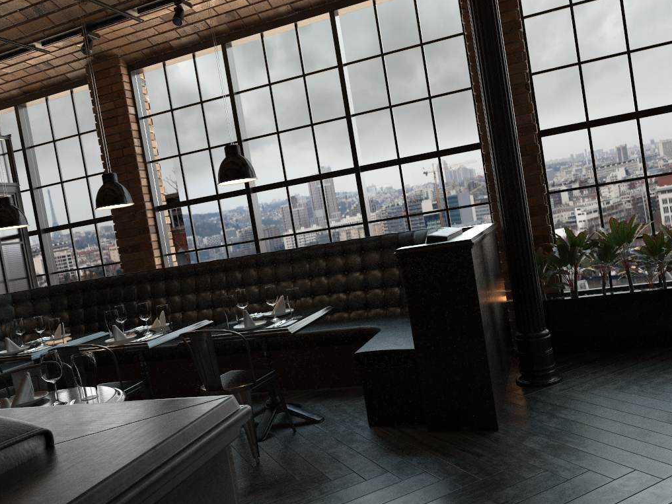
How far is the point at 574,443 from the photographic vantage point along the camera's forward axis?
10.3 ft

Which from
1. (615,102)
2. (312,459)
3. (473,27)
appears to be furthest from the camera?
(615,102)

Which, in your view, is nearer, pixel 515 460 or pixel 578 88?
pixel 515 460

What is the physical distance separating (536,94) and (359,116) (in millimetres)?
1671

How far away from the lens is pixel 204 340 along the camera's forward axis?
3.61 meters

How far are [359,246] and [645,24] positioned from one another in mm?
3066

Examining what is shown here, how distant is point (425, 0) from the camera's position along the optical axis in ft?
18.0

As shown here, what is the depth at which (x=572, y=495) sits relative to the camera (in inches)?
103

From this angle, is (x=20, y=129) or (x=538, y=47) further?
(x=20, y=129)

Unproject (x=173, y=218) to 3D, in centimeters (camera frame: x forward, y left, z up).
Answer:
(665, 185, 37)

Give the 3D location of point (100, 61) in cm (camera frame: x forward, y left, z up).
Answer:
(653, 263, 213)

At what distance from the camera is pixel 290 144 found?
6.09 m

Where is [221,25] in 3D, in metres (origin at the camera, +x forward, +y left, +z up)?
(6.04, 1.18, 2.34)

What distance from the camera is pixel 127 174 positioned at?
21.5 feet

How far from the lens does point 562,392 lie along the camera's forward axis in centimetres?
396

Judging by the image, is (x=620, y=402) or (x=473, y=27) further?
(x=473, y=27)

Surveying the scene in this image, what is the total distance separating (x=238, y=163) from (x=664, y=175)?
141 inches

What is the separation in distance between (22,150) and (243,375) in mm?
5004

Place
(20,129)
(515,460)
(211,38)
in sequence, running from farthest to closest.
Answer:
1. (20,129)
2. (211,38)
3. (515,460)

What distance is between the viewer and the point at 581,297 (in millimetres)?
4756

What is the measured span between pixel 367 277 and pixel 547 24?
275 cm

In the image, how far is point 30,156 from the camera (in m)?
7.22

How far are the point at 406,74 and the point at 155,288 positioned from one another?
334 centimetres
